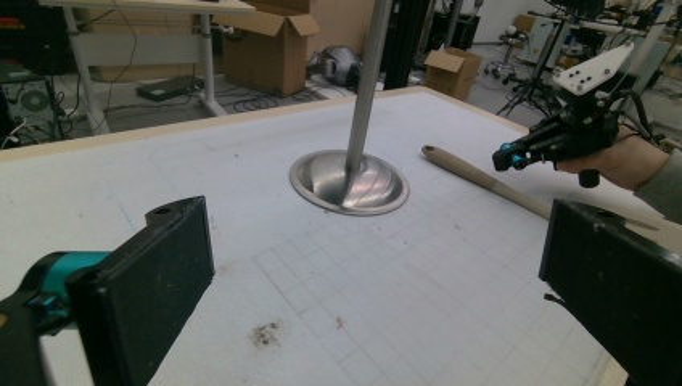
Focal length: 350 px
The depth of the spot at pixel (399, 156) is 51.4 cm.
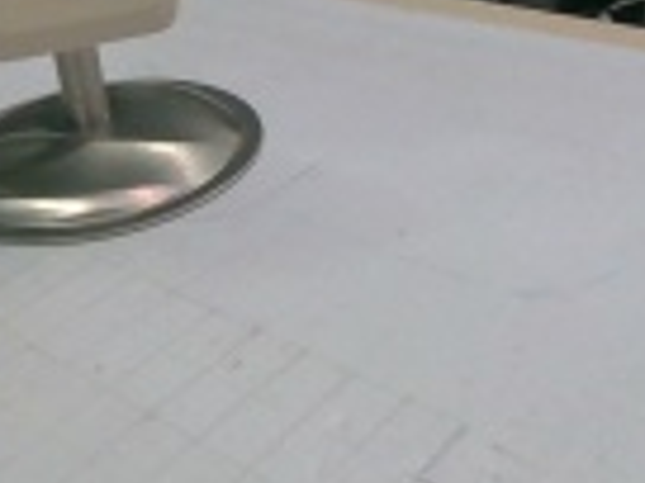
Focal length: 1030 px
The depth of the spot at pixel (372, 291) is 34.8 cm.
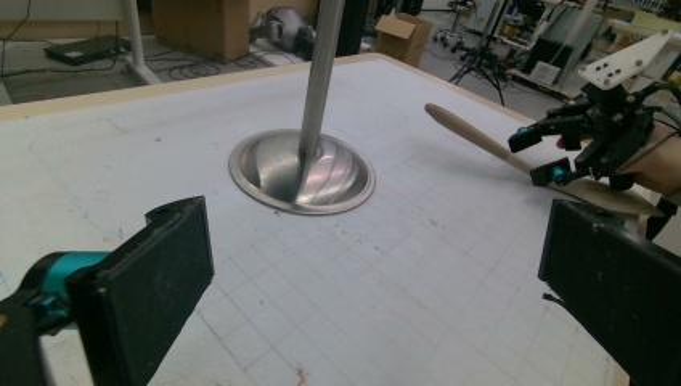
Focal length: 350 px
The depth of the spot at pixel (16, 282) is 20.8 cm.
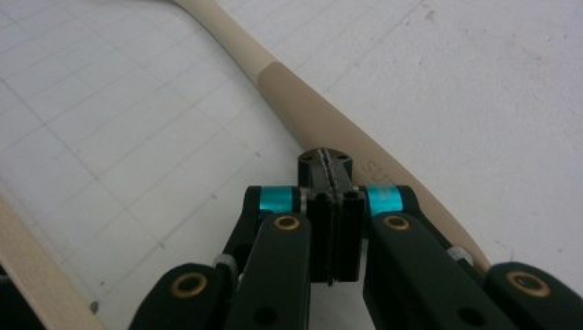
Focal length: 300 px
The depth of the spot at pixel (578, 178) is 12.1 cm.
